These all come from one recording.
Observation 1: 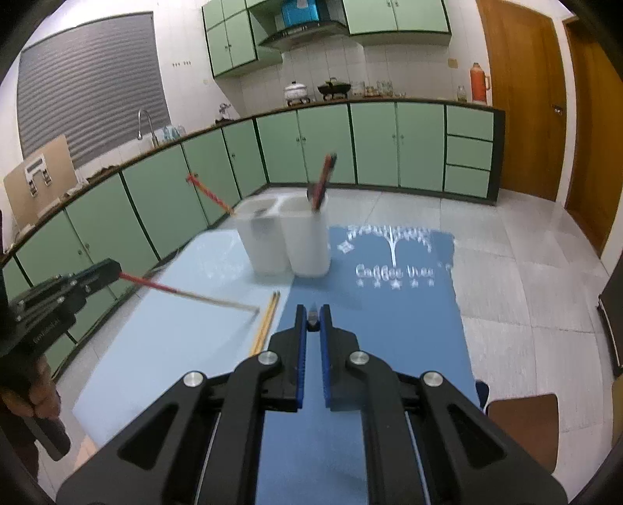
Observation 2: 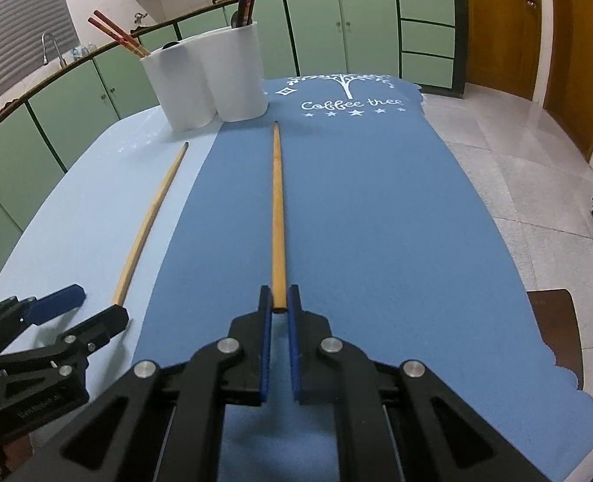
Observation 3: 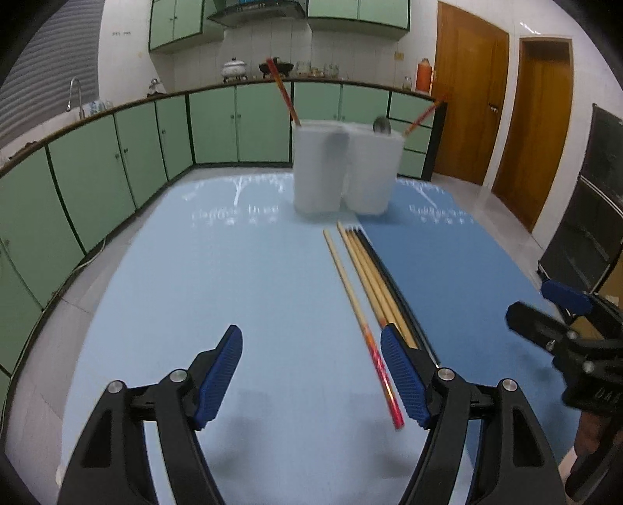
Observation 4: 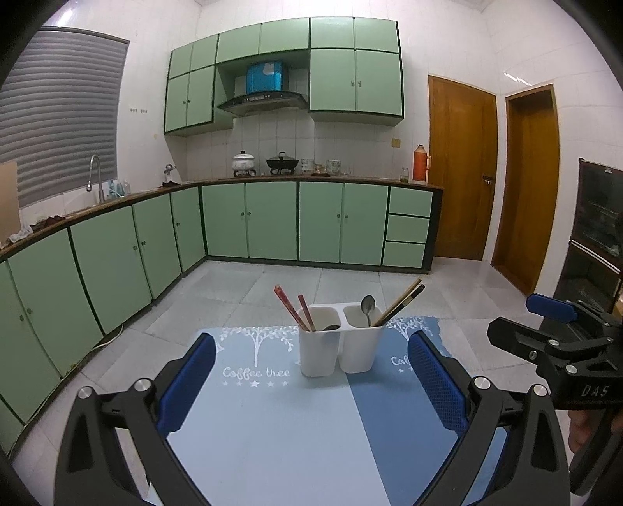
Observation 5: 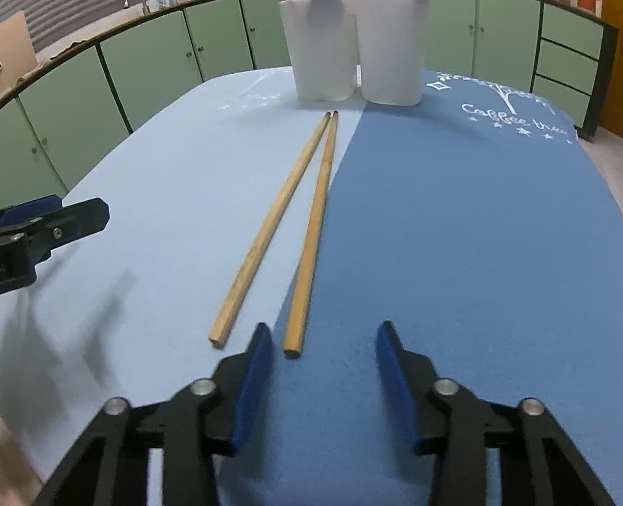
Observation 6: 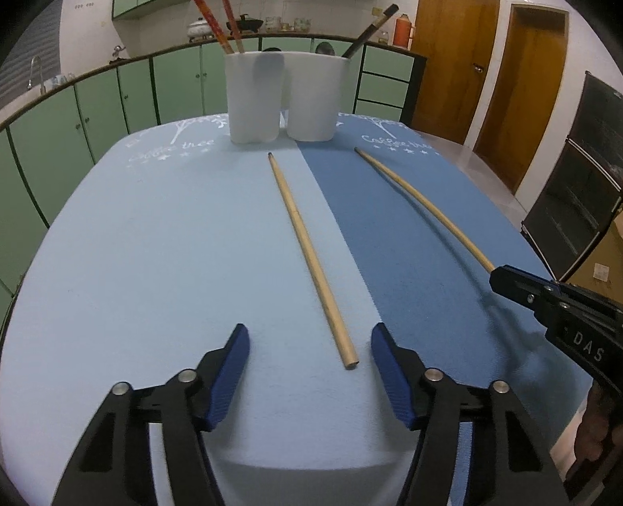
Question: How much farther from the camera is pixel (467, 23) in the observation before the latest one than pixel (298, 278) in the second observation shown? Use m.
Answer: 0.99m

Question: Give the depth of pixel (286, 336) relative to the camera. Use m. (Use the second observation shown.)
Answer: 0.14m

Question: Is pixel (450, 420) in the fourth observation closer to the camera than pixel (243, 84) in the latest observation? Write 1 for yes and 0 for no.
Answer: 1

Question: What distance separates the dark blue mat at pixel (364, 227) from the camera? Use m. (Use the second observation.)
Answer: 0.18m

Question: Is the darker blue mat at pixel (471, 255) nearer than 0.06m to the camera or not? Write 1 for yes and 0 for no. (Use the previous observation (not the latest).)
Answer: 0

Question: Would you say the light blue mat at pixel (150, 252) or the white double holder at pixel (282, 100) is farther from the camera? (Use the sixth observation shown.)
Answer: The white double holder

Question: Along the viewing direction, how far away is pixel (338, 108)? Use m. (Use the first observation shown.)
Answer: 1.62m

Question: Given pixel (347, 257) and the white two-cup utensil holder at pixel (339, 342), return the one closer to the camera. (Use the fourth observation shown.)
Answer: The white two-cup utensil holder at pixel (339, 342)

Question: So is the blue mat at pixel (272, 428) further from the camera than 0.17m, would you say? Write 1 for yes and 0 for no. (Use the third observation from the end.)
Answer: 1

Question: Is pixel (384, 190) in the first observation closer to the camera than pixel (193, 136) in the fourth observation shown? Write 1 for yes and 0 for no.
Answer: 1

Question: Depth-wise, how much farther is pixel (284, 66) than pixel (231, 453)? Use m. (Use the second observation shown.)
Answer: 1.56m

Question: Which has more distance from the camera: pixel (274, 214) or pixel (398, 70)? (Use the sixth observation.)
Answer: Pixel (398, 70)

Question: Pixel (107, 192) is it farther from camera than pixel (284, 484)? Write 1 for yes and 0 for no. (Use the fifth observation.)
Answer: 1

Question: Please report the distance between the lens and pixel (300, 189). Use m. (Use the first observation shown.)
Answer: 2.22m

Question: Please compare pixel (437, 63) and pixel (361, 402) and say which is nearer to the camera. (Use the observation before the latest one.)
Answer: Pixel (361, 402)

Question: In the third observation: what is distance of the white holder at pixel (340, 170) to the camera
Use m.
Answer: 0.30m

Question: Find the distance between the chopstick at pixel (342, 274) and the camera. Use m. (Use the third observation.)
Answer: 0.24m

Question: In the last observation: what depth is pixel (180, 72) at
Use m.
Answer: 1.34m

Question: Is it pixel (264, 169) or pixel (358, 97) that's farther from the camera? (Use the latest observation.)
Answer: Pixel (358, 97)

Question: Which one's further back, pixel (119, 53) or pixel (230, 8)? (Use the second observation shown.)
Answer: Pixel (230, 8)

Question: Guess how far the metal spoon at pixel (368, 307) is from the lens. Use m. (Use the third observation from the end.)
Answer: 0.43m

